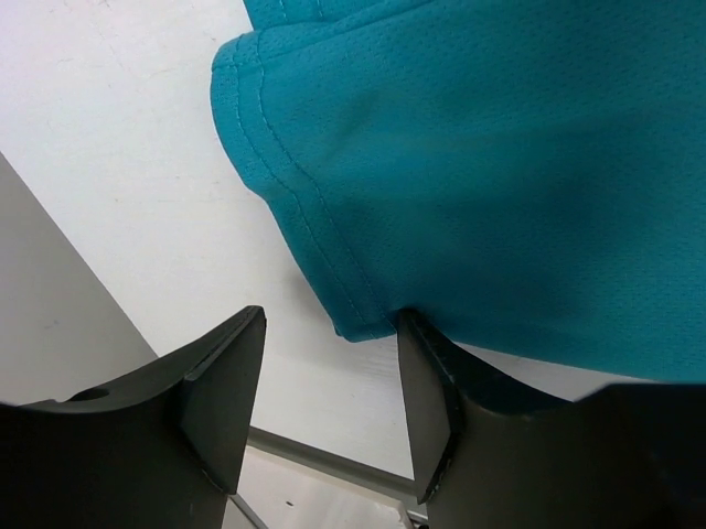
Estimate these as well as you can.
Depth reading at pixel x=83, y=128?
A) 24.8 centimeters
B) 7.5 centimeters
C) 16.6 centimeters
D) 11.2 centimeters

C

Depth reading at pixel x=698, y=208?
A) 4.7 centimeters
B) 2.6 centimeters
C) 1.5 centimeters
D) 8.5 centimeters

D

Depth reading at pixel x=566, y=62?
A) 7.9 centimeters
B) 3.8 centimeters

A

Depth reading at pixel x=332, y=122?
A) 3.0 centimeters
B) 20.6 centimeters
C) 5.7 centimeters
D) 10.9 centimeters

D

Depth reading at pixel x=400, y=32?
A) 8.8 centimeters
B) 14.1 centimeters

A

